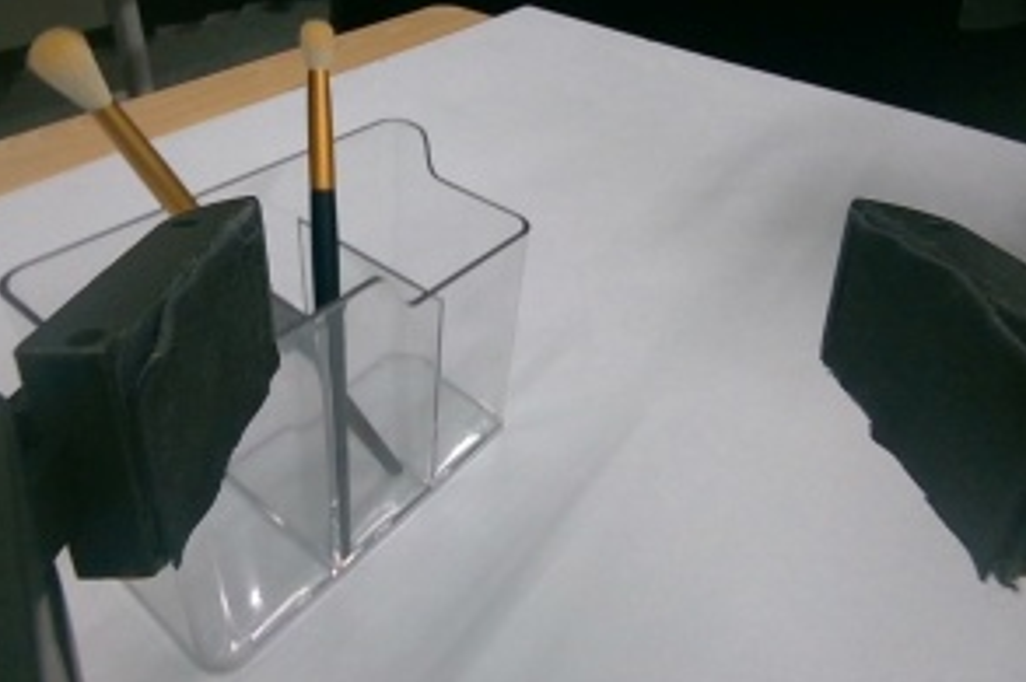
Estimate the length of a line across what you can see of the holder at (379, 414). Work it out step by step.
Physical size: about 14.9 cm
Opposite edges: (296, 610), (384, 121)
Size in pixels = sqrt((384 - 296)^2 + (610 - 121)^2) = 497 px
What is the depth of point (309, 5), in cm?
264.8
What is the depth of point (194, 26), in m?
2.38
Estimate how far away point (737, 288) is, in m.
0.36
